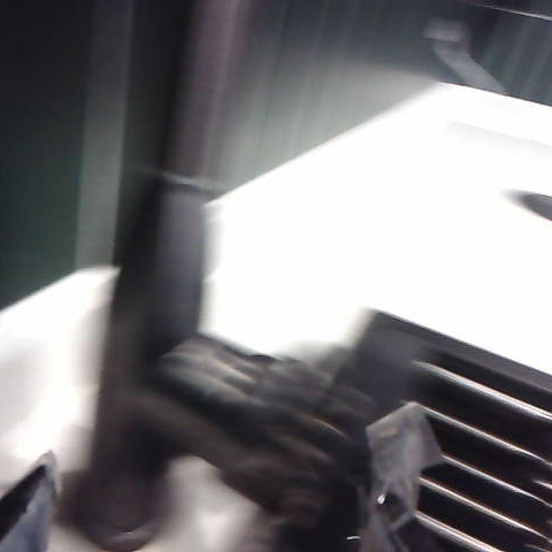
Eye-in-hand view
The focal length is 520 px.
the lever at (258, 426) distance from fingertips (mm) = 53
